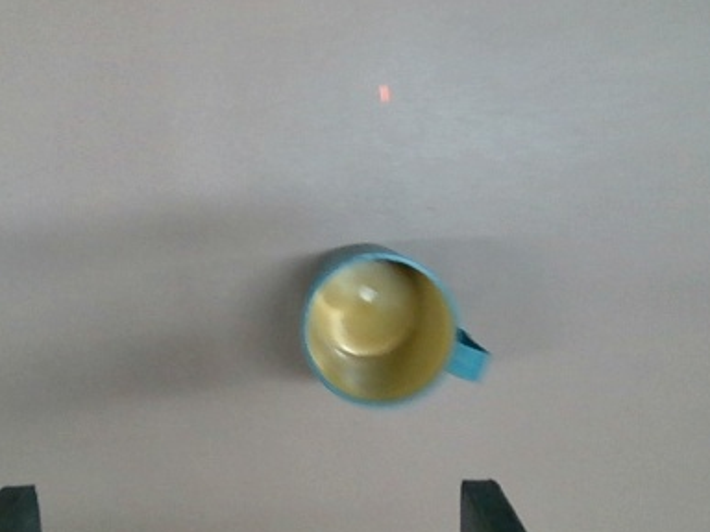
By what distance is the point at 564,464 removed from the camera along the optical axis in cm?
49.1

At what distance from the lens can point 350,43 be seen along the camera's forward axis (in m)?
0.449

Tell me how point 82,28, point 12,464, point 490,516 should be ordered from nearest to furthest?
point 490,516 → point 82,28 → point 12,464

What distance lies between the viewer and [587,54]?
1.504 ft

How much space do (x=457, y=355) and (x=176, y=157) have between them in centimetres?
21.4

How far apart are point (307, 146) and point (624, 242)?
21.3 cm

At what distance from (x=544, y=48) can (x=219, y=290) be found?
0.259m

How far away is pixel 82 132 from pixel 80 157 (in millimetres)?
17

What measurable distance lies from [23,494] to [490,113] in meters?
0.381

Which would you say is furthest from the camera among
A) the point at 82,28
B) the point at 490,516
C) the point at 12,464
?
the point at 12,464

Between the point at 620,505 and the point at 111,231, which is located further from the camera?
the point at 620,505

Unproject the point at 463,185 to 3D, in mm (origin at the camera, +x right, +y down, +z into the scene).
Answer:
(69, -52, 464)

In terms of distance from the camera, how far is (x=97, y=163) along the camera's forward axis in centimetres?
44.8

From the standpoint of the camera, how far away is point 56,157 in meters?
0.446

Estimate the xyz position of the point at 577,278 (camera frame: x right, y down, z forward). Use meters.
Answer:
(0.143, 0.007, 0.476)

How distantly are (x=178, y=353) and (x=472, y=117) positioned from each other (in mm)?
244

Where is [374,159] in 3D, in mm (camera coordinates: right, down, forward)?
(12, -68, 459)

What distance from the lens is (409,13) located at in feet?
1.472

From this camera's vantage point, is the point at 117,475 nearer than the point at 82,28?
No

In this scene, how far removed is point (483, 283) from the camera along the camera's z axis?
47.3cm

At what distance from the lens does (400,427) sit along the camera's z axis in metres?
0.481

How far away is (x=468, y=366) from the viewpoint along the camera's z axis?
0.405 m

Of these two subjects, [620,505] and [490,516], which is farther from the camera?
[620,505]
